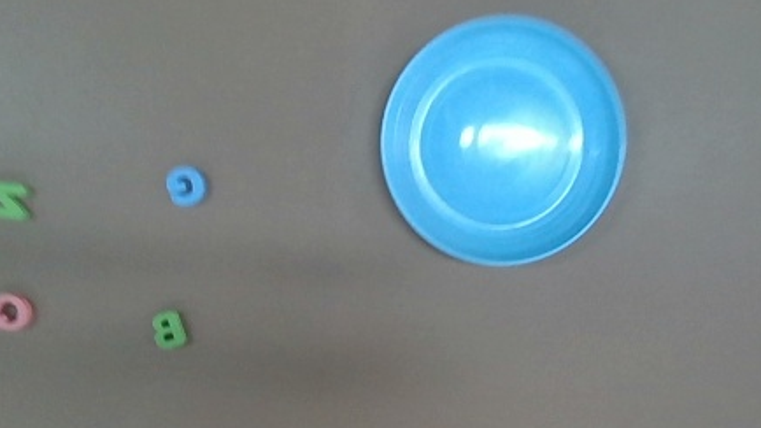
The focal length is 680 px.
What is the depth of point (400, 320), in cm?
59.9
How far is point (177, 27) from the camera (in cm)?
56.0
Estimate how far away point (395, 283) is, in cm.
59.4
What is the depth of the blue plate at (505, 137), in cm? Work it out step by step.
Actual span: about 19.8 cm
Edge pixels: (503, 16), (503, 263)
Span in the image = 263 - 16 = 247 px
Depth = focal length * actual span / span in the image = 680 * 19.8 / 247 = 54.5 cm
